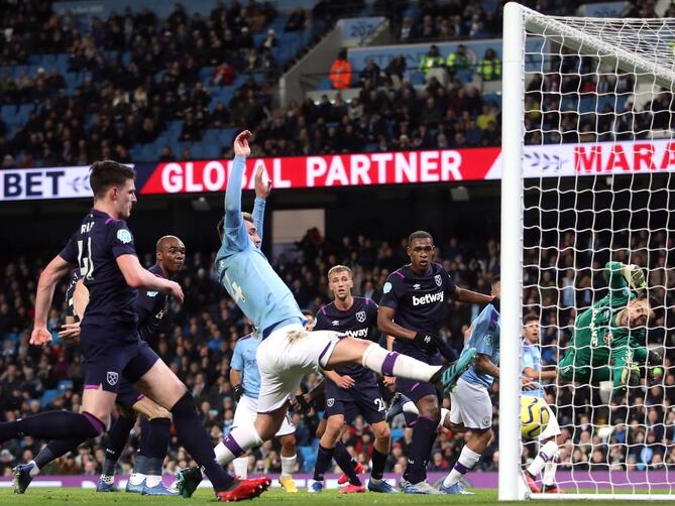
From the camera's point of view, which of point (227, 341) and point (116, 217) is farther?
point (227, 341)

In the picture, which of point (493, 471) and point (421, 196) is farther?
point (421, 196)

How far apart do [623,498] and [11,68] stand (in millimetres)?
25678

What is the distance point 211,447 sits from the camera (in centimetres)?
774

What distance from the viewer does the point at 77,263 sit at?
853 cm

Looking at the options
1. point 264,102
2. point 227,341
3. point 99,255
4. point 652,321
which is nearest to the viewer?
point 99,255

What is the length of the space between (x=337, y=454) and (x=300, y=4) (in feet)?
72.4

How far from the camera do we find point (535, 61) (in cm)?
2458

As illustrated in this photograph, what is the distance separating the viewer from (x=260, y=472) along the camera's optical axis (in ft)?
63.2

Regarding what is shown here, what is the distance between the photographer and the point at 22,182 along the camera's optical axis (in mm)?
24626

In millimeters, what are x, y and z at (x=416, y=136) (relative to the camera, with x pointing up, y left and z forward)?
(2212, -1494, 23054)

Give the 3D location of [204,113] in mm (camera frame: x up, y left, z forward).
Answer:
(3078, 2933, 26853)

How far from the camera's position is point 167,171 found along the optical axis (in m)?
24.0

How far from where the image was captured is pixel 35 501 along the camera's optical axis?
8.54m

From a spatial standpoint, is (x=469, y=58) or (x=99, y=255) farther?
(x=469, y=58)

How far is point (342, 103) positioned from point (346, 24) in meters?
5.49

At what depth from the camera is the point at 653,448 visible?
629 inches

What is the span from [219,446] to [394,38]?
72.3 feet

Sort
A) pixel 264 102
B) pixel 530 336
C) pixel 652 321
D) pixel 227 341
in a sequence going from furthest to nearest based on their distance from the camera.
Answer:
pixel 264 102 → pixel 227 341 → pixel 652 321 → pixel 530 336

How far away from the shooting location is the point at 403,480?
11151 millimetres

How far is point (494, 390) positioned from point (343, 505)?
12153mm

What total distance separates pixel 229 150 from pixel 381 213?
392 centimetres

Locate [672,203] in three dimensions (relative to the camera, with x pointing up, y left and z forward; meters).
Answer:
(0.92, -6.18, 22.31)
